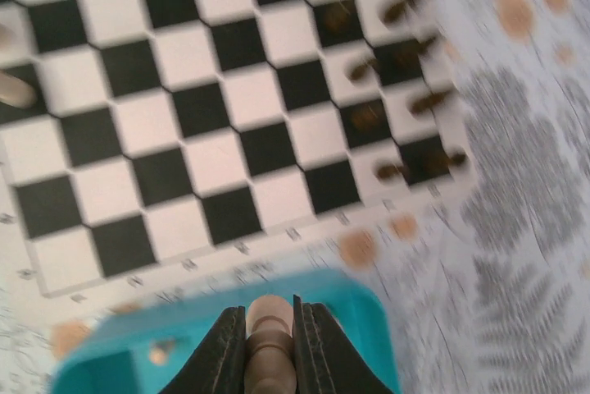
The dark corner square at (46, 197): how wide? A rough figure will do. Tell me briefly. It's about 0.03 metres across.
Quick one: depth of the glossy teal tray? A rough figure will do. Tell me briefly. It's roughly 0.23 metres from the lens.
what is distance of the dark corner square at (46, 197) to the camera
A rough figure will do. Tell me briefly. Roughly 0.23 metres.
